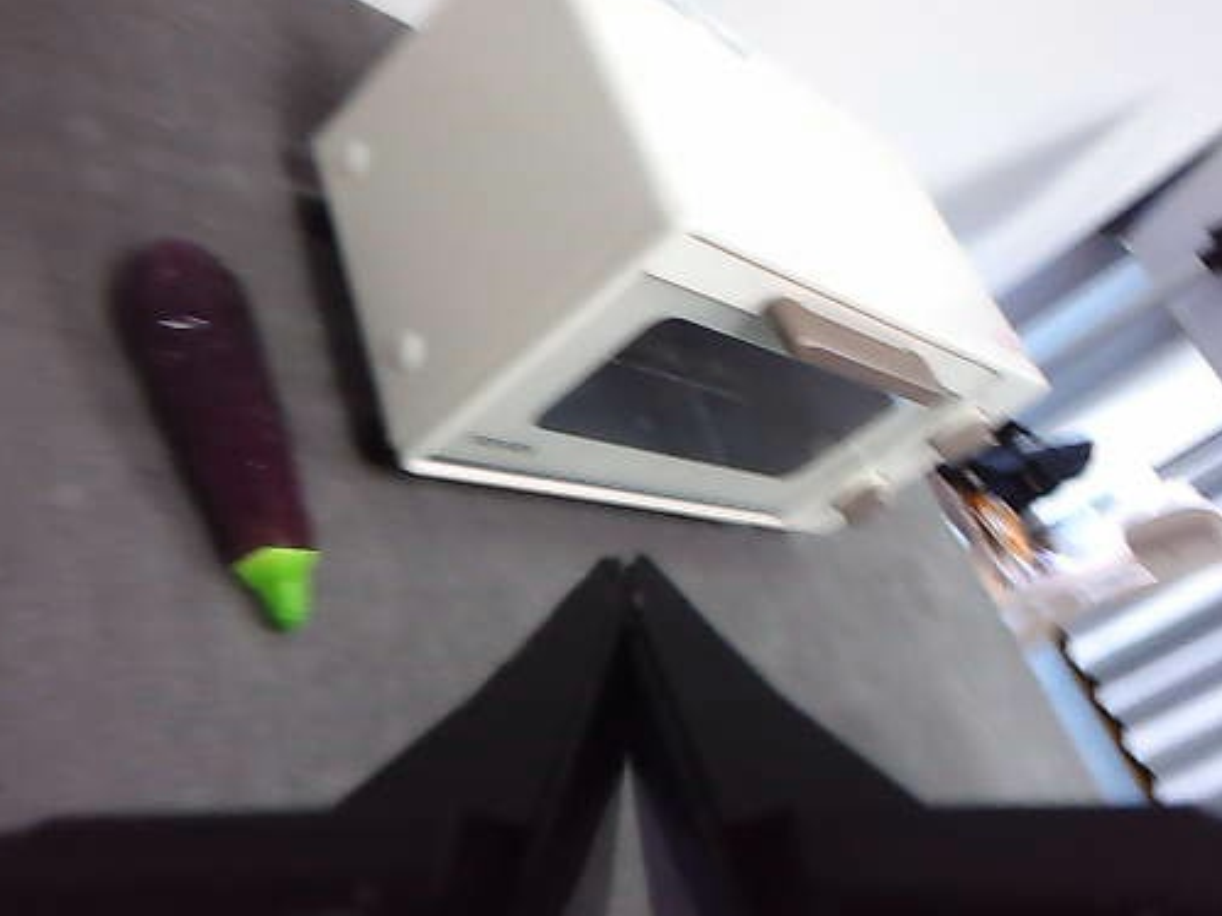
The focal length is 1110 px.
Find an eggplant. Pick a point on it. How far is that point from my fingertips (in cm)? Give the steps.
Where the fingertips would meet: pixel (632, 636), depth ≈ 12.3 cm
Eggplant: pixel (216, 405), depth ≈ 42.2 cm
Forward = object depth − fingertip depth = 42.2 − 12.3 = 29.9 cm
Right of the fingertips ≈ -15.5 cm
Down from the fingertips ≈ -1.6 cm
Distance = √(forward² + right² + down²) = √(29.9² + (-15.5)² + (-1.6)²) = 33.7 cm
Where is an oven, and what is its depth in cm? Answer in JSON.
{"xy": [557, 194], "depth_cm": 44.5}
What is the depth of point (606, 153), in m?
0.431
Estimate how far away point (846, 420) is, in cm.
60.1
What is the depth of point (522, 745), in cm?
8.6
